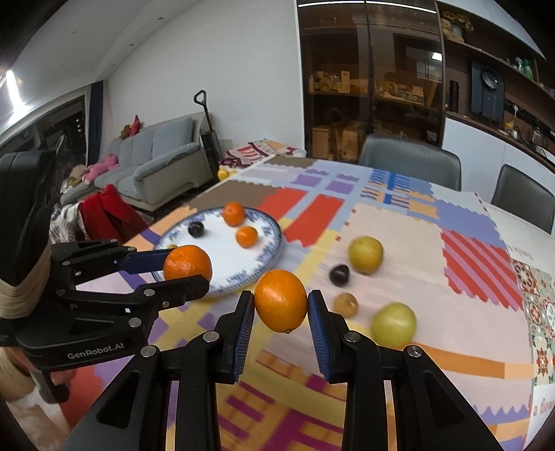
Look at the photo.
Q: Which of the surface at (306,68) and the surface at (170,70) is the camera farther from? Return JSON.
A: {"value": "surface at (170,70)"}
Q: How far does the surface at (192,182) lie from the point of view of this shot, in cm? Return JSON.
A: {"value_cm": 201.4}
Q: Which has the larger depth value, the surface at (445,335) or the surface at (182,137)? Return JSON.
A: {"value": "surface at (182,137)"}
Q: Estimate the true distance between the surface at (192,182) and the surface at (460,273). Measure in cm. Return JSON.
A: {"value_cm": 222.5}
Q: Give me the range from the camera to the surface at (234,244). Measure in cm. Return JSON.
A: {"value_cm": 33.5}
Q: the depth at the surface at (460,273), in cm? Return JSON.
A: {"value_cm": 24.6}
